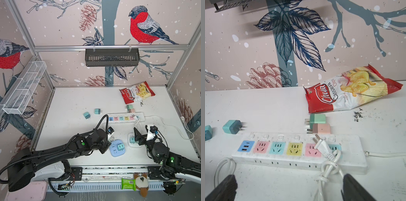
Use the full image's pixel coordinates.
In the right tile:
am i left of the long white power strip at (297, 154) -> yes
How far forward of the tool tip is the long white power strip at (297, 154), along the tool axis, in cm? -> roughly 14.8 centimeters
